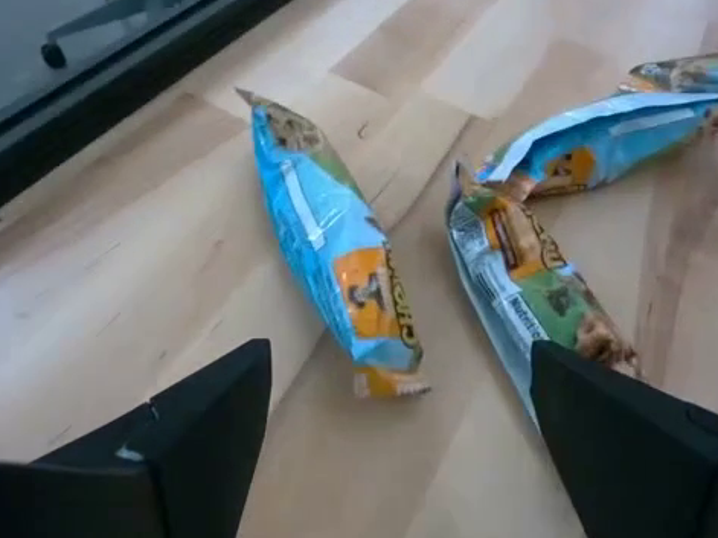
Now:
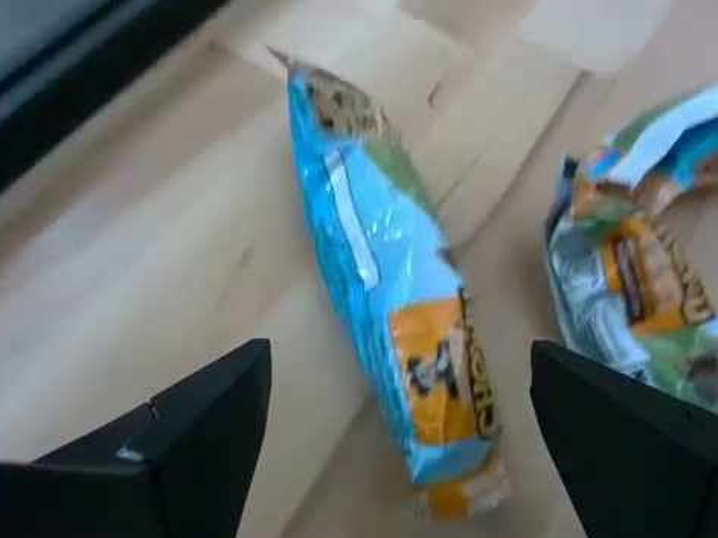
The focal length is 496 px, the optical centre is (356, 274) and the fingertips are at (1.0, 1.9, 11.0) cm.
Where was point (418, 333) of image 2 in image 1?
[355, 270]
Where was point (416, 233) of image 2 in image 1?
[351, 208]
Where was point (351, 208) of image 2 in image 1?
[302, 196]
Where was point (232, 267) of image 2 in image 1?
[208, 253]
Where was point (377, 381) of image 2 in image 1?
[326, 308]
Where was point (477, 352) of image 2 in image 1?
[399, 285]
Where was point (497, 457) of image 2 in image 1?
[418, 365]
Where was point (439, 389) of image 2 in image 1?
[371, 303]
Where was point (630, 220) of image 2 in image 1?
[501, 197]
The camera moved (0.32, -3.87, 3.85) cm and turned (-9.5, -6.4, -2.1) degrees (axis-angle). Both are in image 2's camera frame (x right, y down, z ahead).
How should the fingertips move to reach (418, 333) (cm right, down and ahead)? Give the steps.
In image 1: (355, 270)
Lens distortion: small
Corrected for the turn = (355, 270) rotated by (9.5, 6.4, 2.1) degrees = (413, 188)
Shift in y = 188 - 333 = -145 px
Pixels from centre = 188 - 274 = -86 px
Depth = (focal length · move down - pixels from centre · move ahead) / shift = (496 · (-3.87) - (-86) · 3.85) / (-145) = (-1919.52 - (-331.1)) / (-145) = -1588.42 / (-145) = 11.0 cm
Right of the camera = (x - centre x) · depth / focal length = (418 - 356) · 11.0 / 496 = 1.4 cm
Down from the camera = (y - centre y) · depth / focal length = (333 - 274) · 11.0 / 496 = 1.3 cm
From the fingertips = (right, down, depth) - fingertips = (1.4, 1.3, 11.0) - (1.0, 1.9, 11.0) = (0.4, -0.6, 0.0) cm
Is that point where the fingertips would close? yes
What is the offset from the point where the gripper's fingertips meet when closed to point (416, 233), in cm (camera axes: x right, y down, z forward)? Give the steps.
In image 1: (351, 208)
Lens distortion: small
Corrected for the turn = (351, 208) rotated by (9.5, 6.4, 2.1) degrees = (412, 122)
Shift in y = 122 - 233 = -111 px
Pixels from centre = 122 - 274 = -152 px
Depth = (focal length · move down - pixels from centre · move ahead) / shift = (496 · (-3.87) - (-152) · 3.85) / (-111) = (-1919.52 - (-585.2)) / (-111) = -1334.32 / (-111) = 12.0 cm
Right of the camera = (x - centre x) · depth / focal length = (416 - 356) · 12.0 / 496 = 1.5 cm
Down from the camera = (y - centre y) · depth / focal length = (233 - 274) · 12.0 / 496 = -1.0 cm
From the fingertips = (right, down, depth) - fingertips = (1.5, -1.0, 12.0) - (1.0, 1.9, 11.0) = (0.5, -2.9, 1.0) cm
Is that point where the fingertips would close? no
